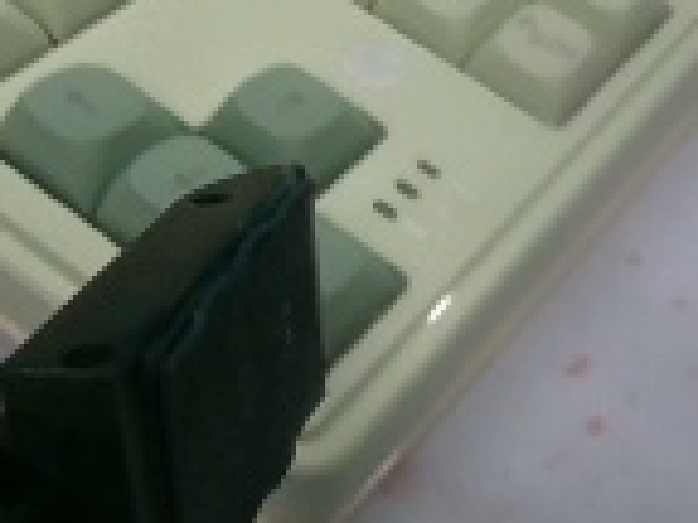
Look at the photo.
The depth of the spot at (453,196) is 156 millimetres.
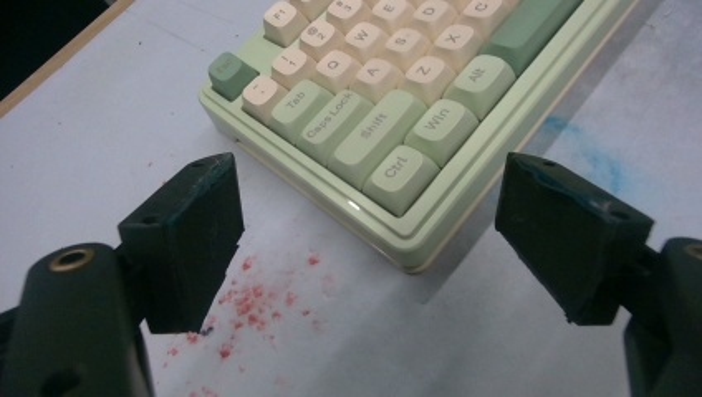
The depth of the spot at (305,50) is 165 millimetres.
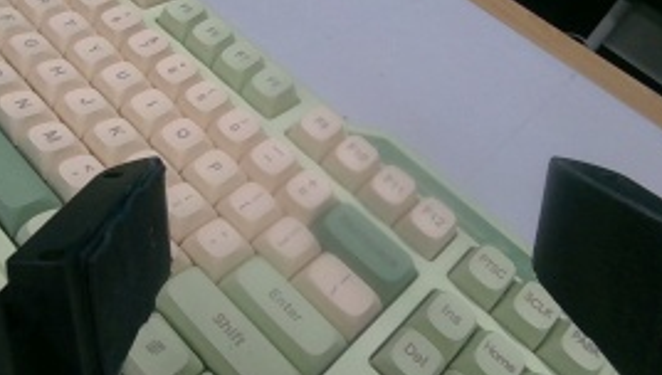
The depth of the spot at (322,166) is 210 millimetres.
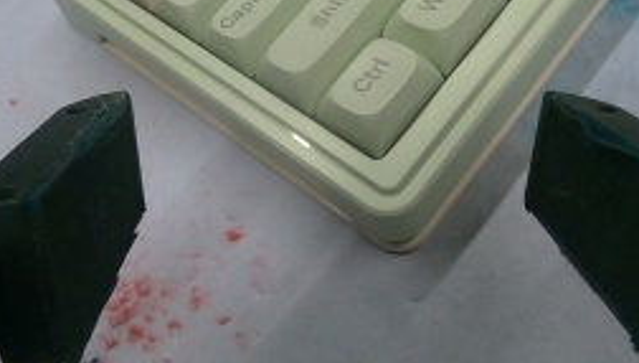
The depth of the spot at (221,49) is 129 millimetres.
